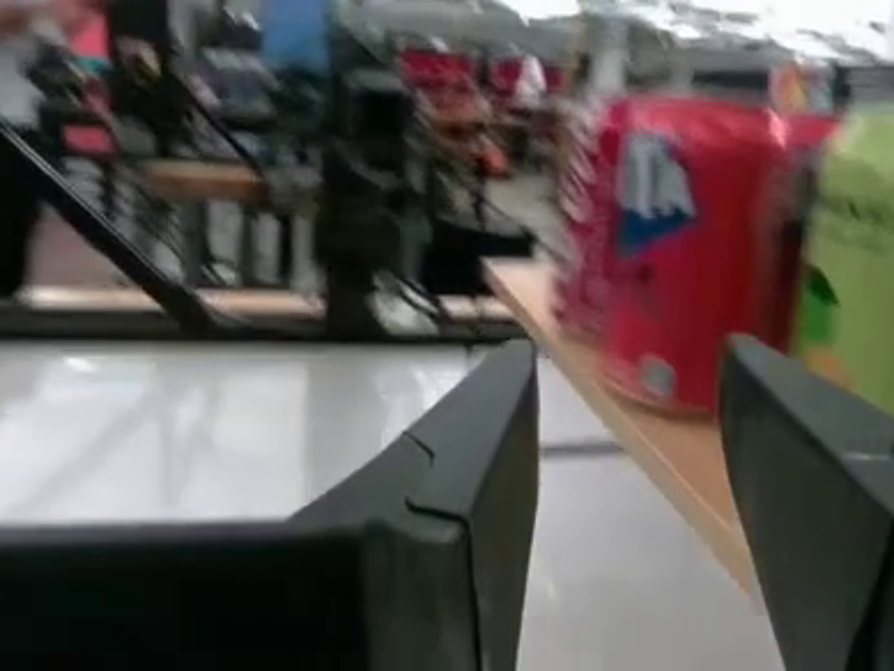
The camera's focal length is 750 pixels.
In the real world, how wide is the red can @ (702, 157) in m? Just the number. -> 0.061
How long is the red can @ (702, 157), measured along its longest visible side in m? Just the number. -> 0.120
camera to the red can @ (702, 157) distance pls
(in m) Just the number. -> 0.280
